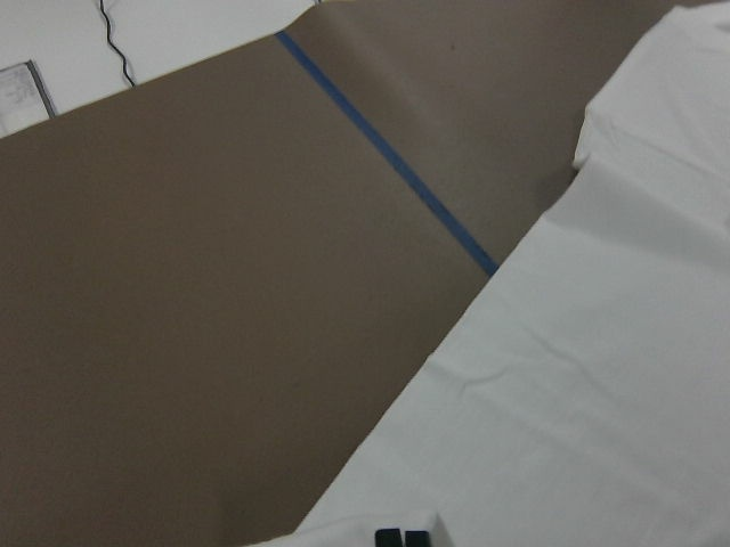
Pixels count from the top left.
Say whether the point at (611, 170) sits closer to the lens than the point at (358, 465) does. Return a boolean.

false

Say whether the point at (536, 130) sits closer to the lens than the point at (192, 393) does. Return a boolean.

false

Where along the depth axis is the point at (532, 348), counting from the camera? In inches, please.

approximately 11.7 inches

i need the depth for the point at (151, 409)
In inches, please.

approximately 11.5 inches

